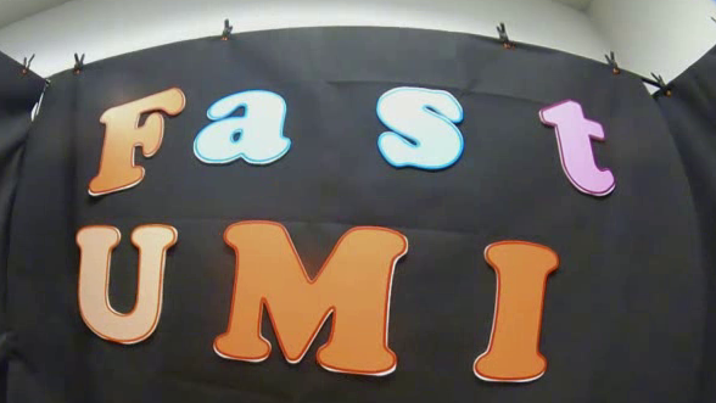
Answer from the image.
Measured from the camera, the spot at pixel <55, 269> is 77.1 cm away.
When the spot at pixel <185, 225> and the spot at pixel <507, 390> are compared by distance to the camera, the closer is the spot at pixel <507, 390>.
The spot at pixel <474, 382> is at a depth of 66.8 cm.
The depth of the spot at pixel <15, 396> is 65.6 cm.
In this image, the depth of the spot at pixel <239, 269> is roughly 73.4 cm.
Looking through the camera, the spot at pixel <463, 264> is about 74.9 cm away.
